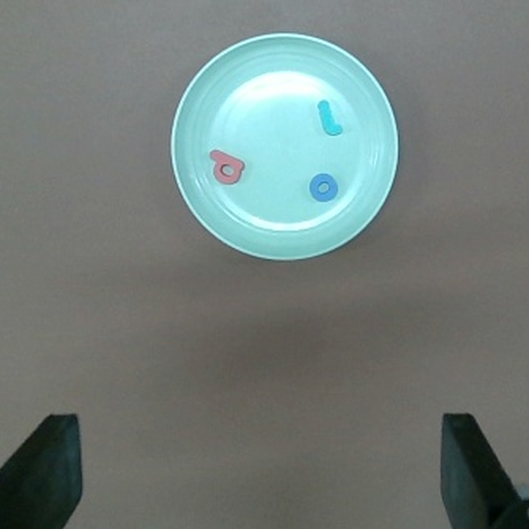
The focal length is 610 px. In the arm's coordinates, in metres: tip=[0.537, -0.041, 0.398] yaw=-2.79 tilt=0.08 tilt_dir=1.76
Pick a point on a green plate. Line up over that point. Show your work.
Green plate: pixel (285, 141)
Where the gripper would land: (296, 191)
Gap right in the picture: about -0.009 m
Gap up in the picture: about 0.046 m
Picture right, in the arm's axes = (cos(yaw), sin(yaw)) = (cos(-2.79), sin(-2.79)) = (-0.939, -0.344)
Picture up, in the arm's axes = (-sin(yaw), cos(yaw)) = (0.344, -0.939)
Move = gap right * picture right + gap up * picture up = -0.009 * (-0.939, -0.344) + 0.046 * (0.344, -0.939) = (0.024, -0.040) m
Goal = tip + move = (0.537, -0.041) + (0.024, -0.040) = (0.561, -0.081) m
Distance to move = sqrt(0.024^2 + (-0.040)^2) = 0.047 m
Lined up to begin with (within 0.02 m)? 0.047 >= 0.02, so no
